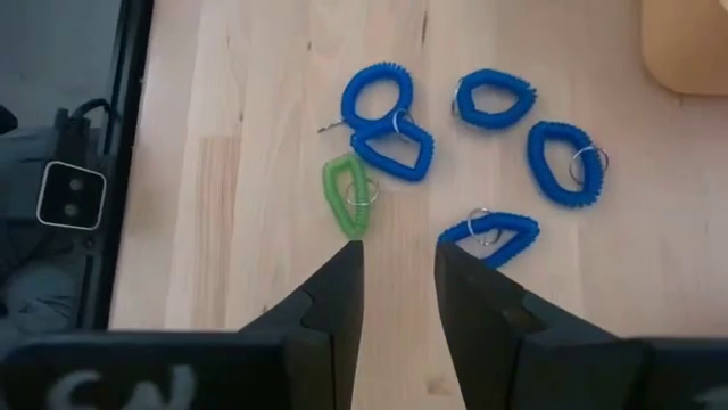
(1) Is the width of the blue spring keychain at pixel (557, 131) over 20 millimeters?
(1) Yes
(2) No
Solution: 1
(2) Someone wants to drag the green keychain at pixel (347, 164) to the blue spring keychain at pixel (557, 131). Do they drag it right or left in the picture?
(1) left
(2) right
Solution: 2
(3) At a 41 millimeters opening, is the green keychain at pixel (347, 164) narrow enough for the gripper fingers?
(1) Yes
(2) No
Solution: 1
